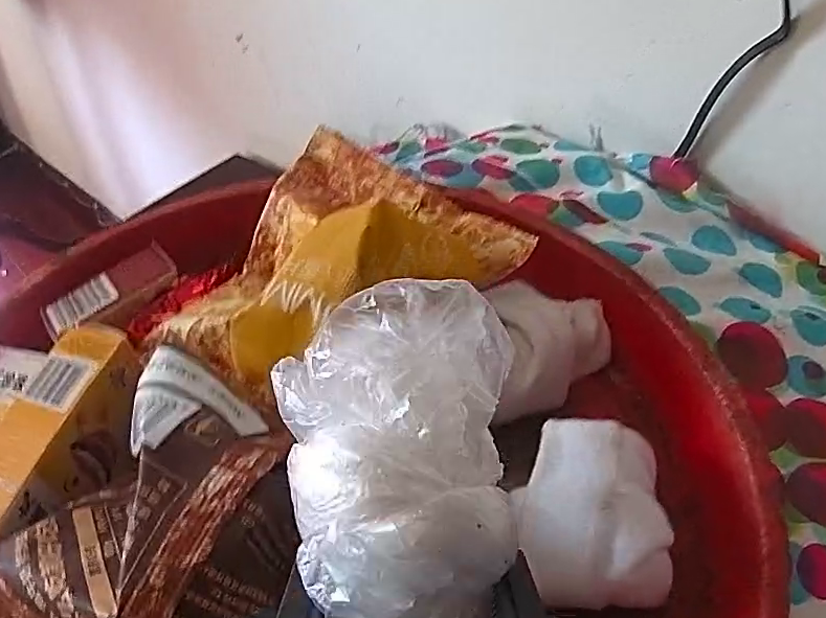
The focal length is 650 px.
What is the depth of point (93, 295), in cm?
25.4
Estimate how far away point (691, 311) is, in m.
0.27
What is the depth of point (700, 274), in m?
0.28
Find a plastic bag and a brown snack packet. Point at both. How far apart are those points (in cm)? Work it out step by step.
Plastic bag: at (387, 405), depth ~ 11.3 cm
Brown snack packet: at (120, 593), depth ~ 13.2 cm
Offset across the image ~ 7.5 cm
Depth offset = 13.2 - 11.3 = 1.9 cm
Total distance = sqrt(offset across the image**2 + depth offset**2) = sqrt(7.5**2 + 1.9**2) = 7.7 cm
